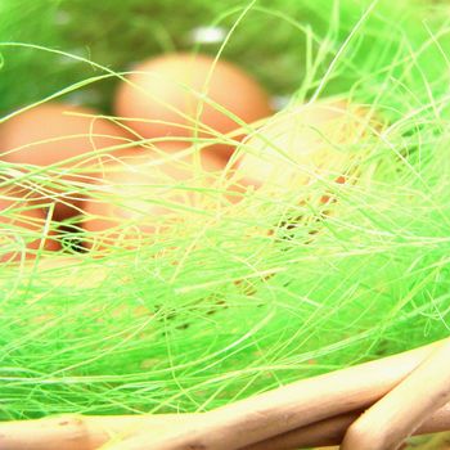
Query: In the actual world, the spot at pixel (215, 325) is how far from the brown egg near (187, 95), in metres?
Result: 0.112 metres
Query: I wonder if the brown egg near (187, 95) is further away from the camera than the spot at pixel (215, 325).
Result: Yes
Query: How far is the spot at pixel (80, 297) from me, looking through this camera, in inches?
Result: 12.8 inches
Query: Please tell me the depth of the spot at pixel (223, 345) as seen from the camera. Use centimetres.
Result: 33.0 centimetres
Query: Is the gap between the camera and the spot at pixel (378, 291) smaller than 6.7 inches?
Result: No
